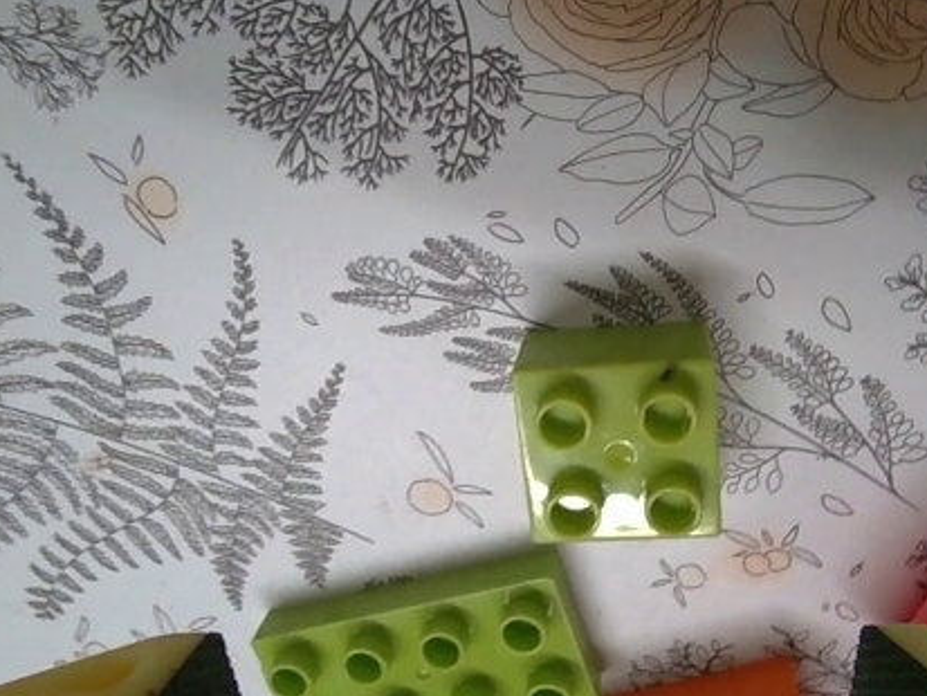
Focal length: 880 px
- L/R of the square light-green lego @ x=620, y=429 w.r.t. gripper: Right
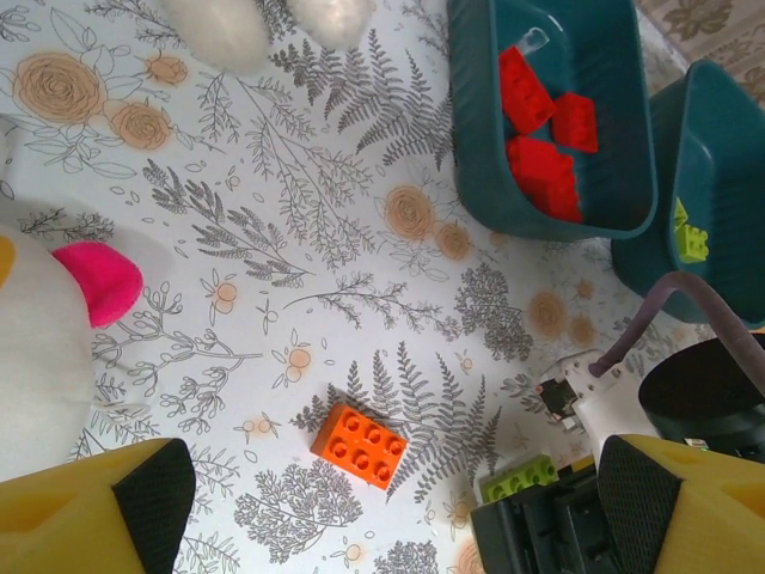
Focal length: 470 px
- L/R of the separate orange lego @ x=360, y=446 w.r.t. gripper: Left
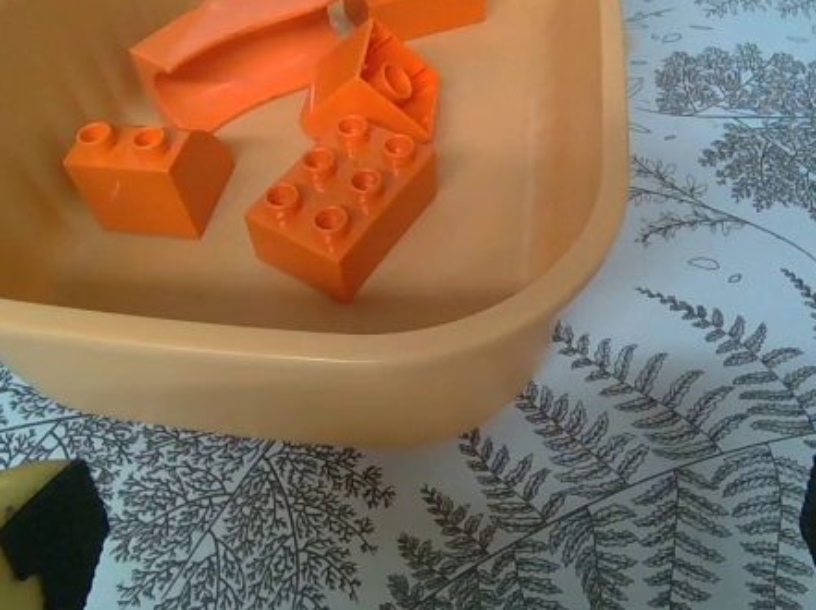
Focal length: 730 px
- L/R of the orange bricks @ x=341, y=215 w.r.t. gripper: Left
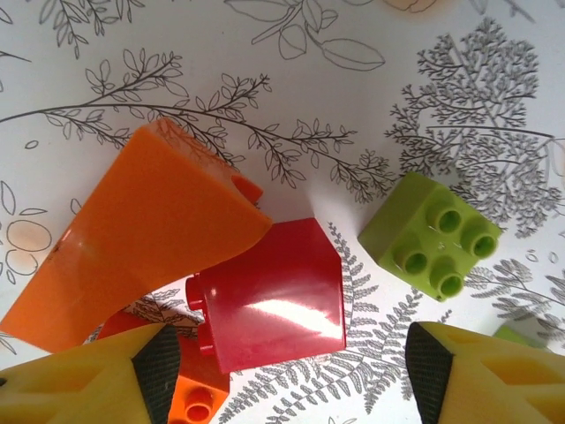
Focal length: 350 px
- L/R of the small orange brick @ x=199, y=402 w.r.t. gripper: Left
